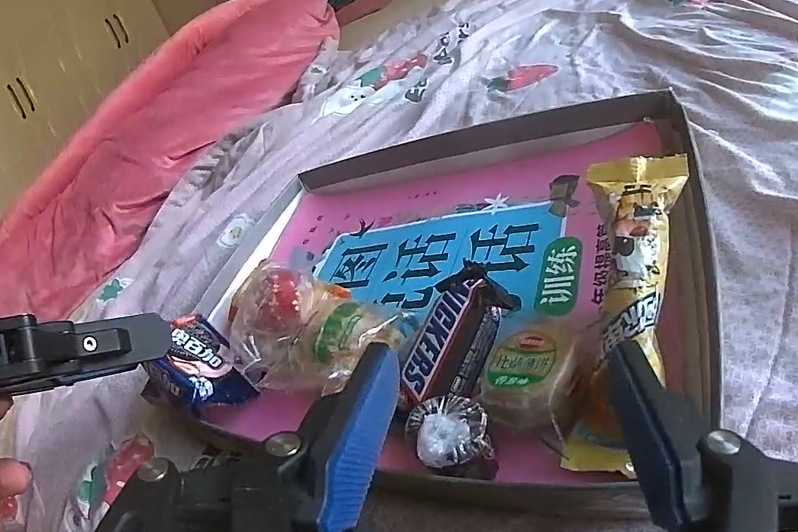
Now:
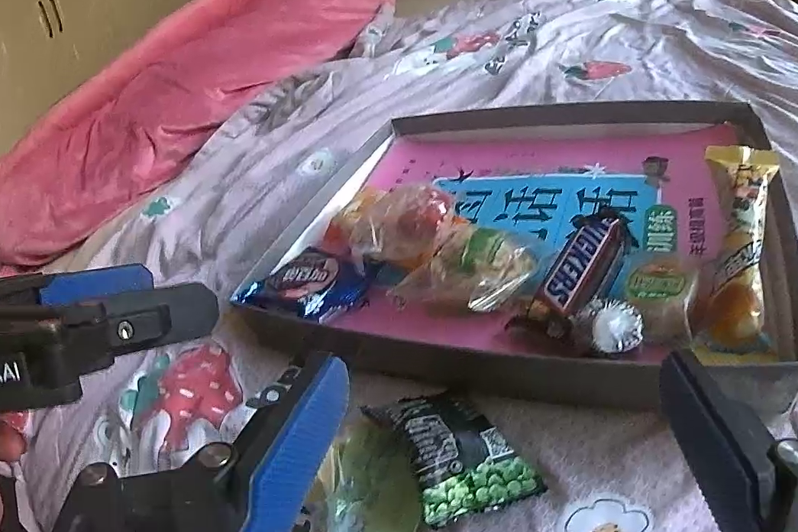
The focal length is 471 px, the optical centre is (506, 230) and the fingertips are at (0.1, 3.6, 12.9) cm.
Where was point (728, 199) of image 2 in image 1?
[611, 237]
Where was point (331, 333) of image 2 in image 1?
[215, 432]
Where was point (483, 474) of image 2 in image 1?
out of view
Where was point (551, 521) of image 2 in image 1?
out of view
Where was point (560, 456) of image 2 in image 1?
out of view
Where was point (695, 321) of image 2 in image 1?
[573, 408]
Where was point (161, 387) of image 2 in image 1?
[106, 477]
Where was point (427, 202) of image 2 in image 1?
[272, 286]
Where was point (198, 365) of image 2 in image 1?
[131, 457]
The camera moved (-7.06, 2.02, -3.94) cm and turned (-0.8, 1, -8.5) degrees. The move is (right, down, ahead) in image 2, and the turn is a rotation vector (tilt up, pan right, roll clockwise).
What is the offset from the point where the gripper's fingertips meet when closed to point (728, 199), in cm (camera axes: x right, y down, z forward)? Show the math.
In image 1: (611, 237)
Lens distortion: too large to triangulate
Estimated depth ≈ 20.1 cm
Right of the camera ≈ 10.4 cm
Down from the camera ≈ -1.4 cm
Offset = (right, down, depth) − fingertips = (10.4, -1.4, 20.1) − (0.1, 3.6, 12.9) = (10.3, -5.0, 7.2) cm
Between the fingers? no
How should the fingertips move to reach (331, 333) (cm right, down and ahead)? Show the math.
In image 1: (215, 432)
Lens distortion: too large to triangulate
Estimated depth ≈ 21.6 cm
Right of the camera ≈ -8.6 cm
Down from the camera ≈ 5.1 cm
Offset = (right, down, depth) − fingertips = (-8.6, 5.1, 21.6) − (0.1, 3.6, 12.9) = (-8.7, 1.5, 8.7) cm
Between the fingers? no
